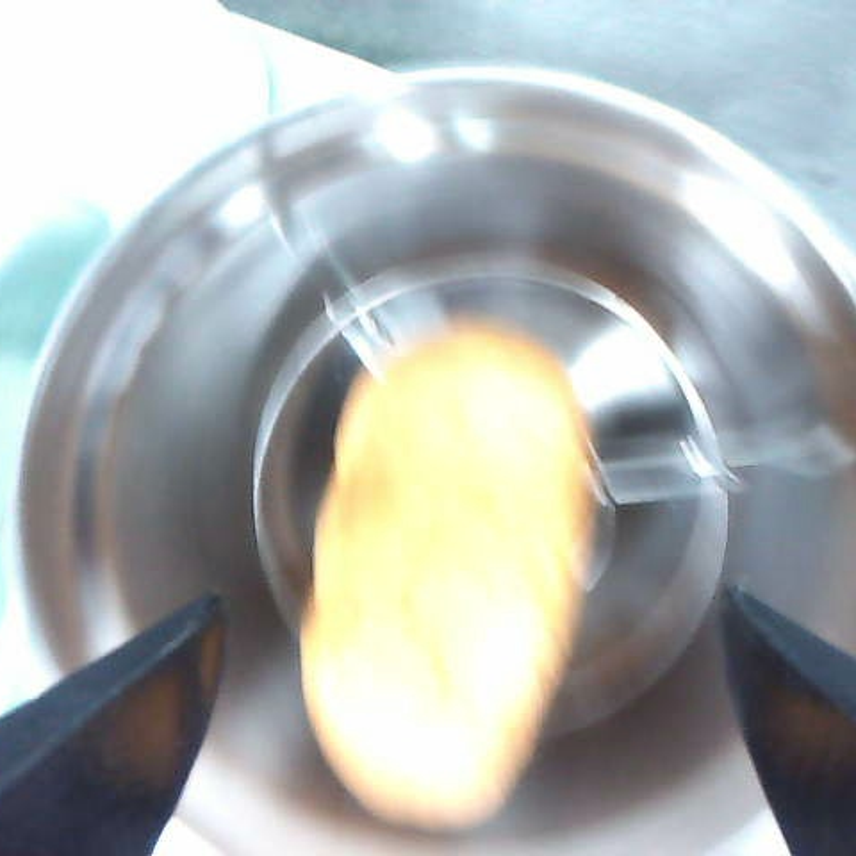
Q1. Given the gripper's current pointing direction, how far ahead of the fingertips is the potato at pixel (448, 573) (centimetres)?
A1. 2.4 cm

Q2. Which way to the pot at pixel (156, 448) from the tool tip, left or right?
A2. left

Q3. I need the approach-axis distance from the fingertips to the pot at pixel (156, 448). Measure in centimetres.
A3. 4.8 cm

